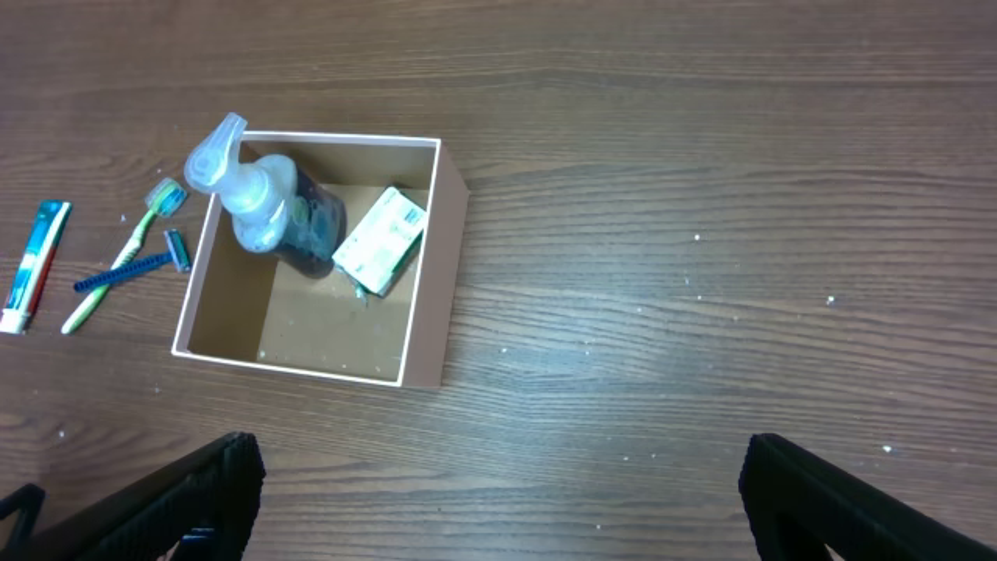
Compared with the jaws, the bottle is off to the left.
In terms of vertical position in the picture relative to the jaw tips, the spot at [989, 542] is further down.
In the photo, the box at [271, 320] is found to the left of the gripper.
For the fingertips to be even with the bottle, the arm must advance 31.0 centimeters.
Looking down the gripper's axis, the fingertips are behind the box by 35.0 centimeters.
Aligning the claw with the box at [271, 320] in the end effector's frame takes 21.6 centimeters to the left and 16.6 centimeters down.
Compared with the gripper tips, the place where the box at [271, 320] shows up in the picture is higher.
